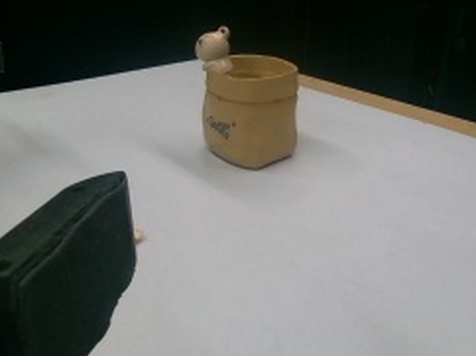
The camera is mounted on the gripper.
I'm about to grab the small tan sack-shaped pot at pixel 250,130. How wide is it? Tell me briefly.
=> Around 3.0 inches across.
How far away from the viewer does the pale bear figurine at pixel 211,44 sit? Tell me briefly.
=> It's about 13.2 inches away.
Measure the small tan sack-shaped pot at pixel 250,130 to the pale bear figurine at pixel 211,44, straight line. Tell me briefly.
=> They're about 2.9 inches apart.
